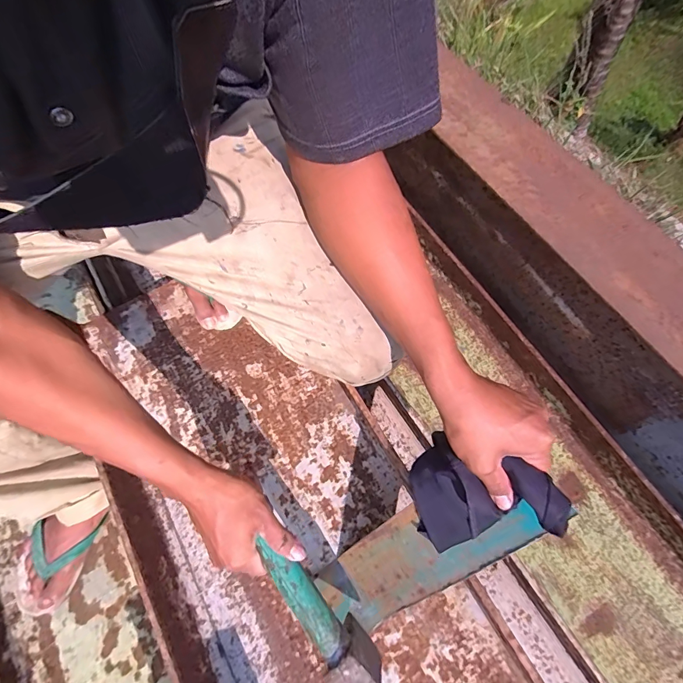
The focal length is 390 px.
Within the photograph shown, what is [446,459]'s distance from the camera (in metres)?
0.383

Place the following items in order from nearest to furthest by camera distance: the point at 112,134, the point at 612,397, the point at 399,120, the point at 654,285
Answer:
the point at 112,134, the point at 399,120, the point at 654,285, the point at 612,397

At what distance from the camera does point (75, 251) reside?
39.1 centimetres

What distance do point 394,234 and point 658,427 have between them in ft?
2.128

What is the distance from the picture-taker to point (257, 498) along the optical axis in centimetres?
40.6

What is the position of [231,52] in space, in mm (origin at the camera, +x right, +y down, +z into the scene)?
(-63, -166, 223)

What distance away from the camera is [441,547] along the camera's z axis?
16.24 inches

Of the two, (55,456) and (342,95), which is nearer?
(342,95)

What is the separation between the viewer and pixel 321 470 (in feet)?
1.866

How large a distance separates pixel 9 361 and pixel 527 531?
18.70 inches

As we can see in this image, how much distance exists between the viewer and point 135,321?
0.675m

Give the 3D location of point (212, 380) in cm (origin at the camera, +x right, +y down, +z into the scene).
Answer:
(-20.8, 6.3, 63.2)

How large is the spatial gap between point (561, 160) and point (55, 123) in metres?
0.723

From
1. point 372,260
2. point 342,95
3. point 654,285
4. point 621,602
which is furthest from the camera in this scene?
point 621,602

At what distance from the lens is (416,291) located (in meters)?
0.348

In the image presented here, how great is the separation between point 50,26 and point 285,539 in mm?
422

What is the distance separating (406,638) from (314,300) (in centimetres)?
43.8

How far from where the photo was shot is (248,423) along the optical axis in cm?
60.3

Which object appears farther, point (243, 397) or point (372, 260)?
point (243, 397)

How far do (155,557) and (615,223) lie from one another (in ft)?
2.705

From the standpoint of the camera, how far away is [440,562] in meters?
0.427

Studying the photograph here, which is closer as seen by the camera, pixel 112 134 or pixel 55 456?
pixel 112 134

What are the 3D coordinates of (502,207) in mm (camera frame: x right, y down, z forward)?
(314, -262, 762)
